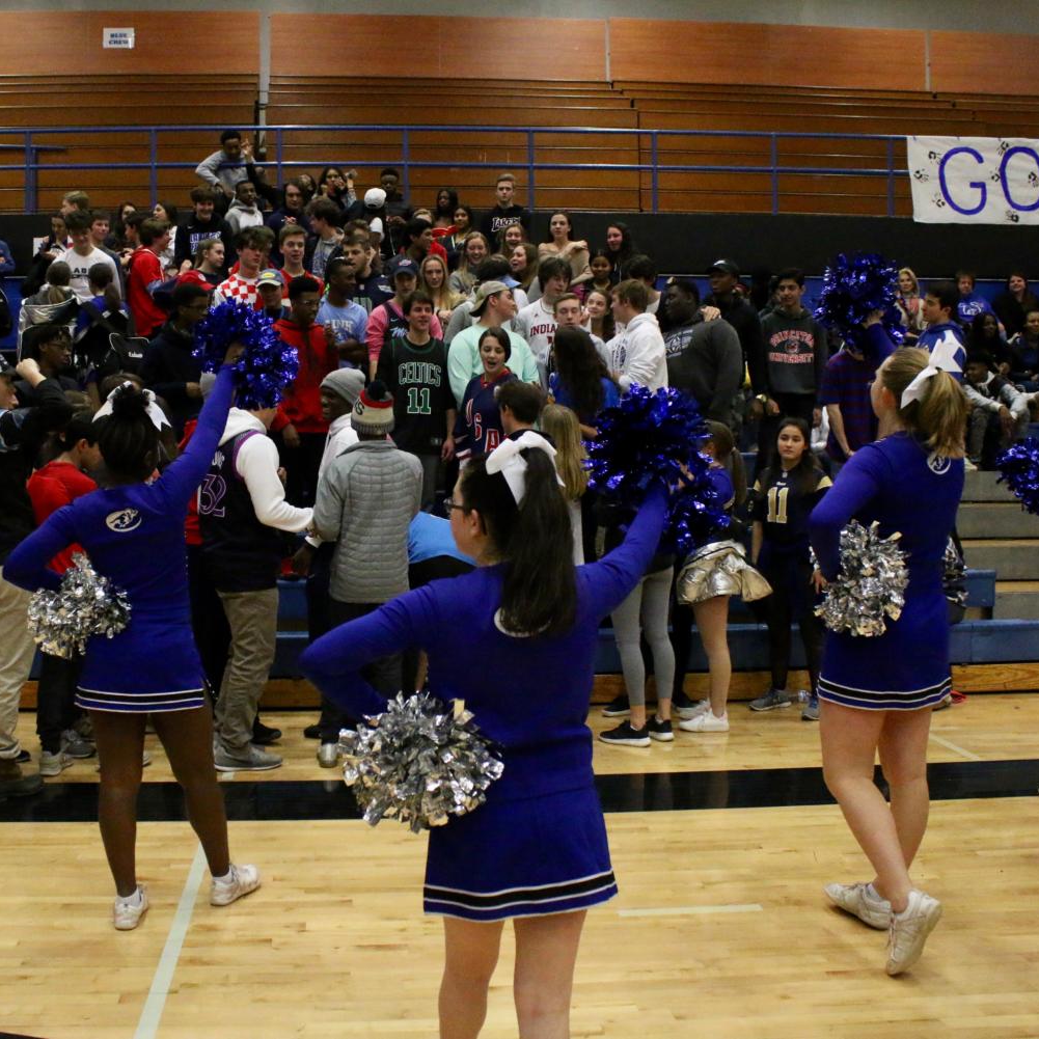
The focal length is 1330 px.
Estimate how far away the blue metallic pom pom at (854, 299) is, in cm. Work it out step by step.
Edge pixels: (865, 253), (865, 354)
Physical span ≈ 32.4 cm
Span in pixels = 354 − 253 = 101 px
Distance from the camera = focal length × physical span ÷ span in pixels = 1330 × 32.4 ÷ 101 = 426.7 cm
